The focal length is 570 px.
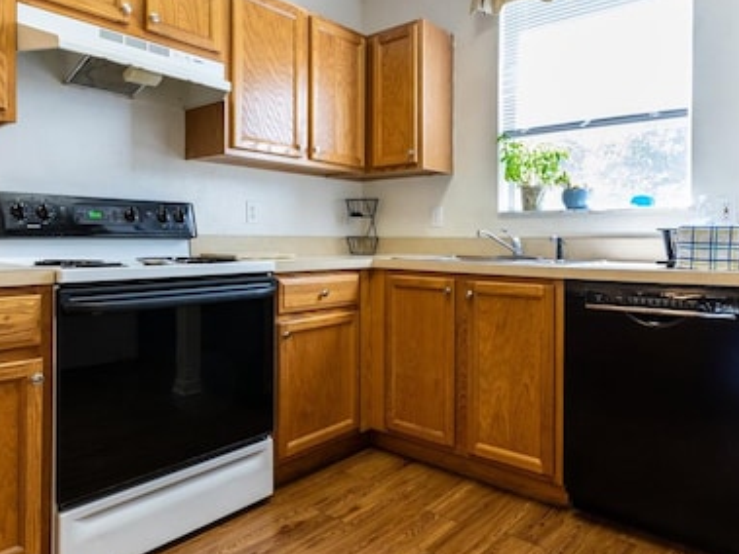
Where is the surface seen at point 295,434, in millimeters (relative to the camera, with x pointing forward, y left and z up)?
(2320, 299, -626)

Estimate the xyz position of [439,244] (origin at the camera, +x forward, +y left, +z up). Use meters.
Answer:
(3.12, -0.39, 0.18)

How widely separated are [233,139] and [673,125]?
1902 mm

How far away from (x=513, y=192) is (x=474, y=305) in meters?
0.87

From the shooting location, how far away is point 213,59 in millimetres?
2283

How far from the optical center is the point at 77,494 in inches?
64.7

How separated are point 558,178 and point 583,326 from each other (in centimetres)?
97

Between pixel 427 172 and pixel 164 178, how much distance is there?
4.37 feet

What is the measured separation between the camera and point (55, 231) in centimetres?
205

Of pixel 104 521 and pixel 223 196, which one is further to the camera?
pixel 223 196

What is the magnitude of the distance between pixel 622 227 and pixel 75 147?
2.30 m

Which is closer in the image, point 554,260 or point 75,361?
point 75,361

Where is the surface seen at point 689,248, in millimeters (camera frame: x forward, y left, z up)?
(1831, -1036, 95)

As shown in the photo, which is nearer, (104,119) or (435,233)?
(104,119)

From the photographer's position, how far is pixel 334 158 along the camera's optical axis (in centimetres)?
288

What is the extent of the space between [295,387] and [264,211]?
3.33 feet

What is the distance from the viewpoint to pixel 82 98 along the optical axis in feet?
7.15

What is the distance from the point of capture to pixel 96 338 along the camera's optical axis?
1.66 metres

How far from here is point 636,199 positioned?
8.05 feet

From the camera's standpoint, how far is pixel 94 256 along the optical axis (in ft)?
7.27

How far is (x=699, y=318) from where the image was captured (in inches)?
68.7

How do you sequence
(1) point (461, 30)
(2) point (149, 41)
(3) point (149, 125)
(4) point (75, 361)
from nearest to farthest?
(4) point (75, 361), (2) point (149, 41), (3) point (149, 125), (1) point (461, 30)

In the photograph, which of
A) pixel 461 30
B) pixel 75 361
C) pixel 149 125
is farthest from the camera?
pixel 461 30
